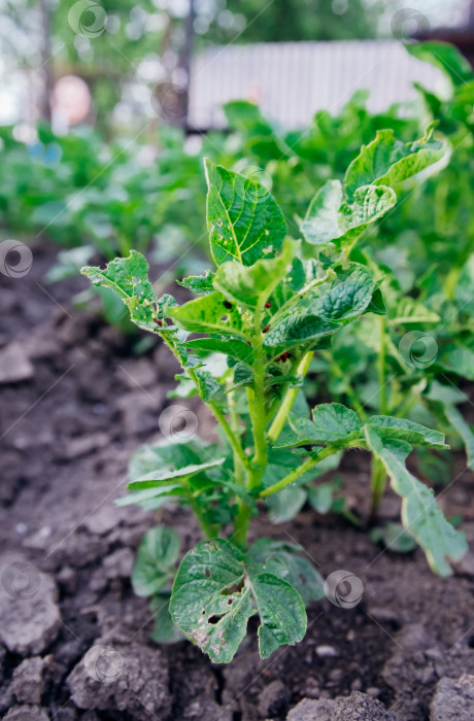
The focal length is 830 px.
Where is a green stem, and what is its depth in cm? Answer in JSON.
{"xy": [258, 433], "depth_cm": 46.7}
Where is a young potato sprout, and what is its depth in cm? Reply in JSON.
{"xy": [268, 400], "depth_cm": 46.2}
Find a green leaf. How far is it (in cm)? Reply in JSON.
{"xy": [417, 505], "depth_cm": 38.8}
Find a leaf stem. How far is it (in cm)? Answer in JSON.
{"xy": [212, 408], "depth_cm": 46.9}
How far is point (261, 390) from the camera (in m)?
0.446
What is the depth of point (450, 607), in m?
0.568
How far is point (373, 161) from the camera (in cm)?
47.3
